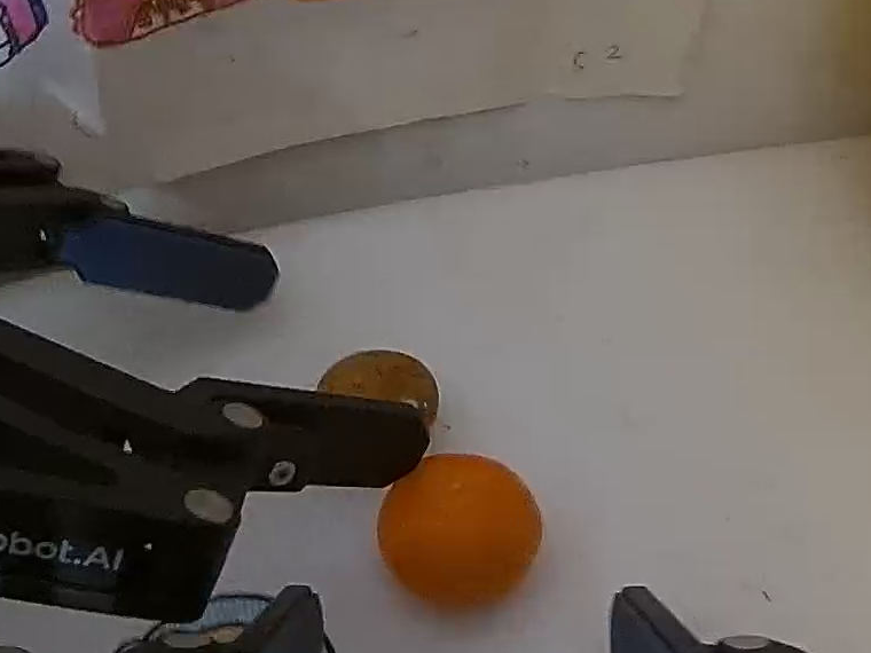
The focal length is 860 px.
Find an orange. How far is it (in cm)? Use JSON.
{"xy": [457, 528], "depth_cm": 16.9}
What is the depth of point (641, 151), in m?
0.29
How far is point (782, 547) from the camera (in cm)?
19.4
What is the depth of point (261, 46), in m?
0.21
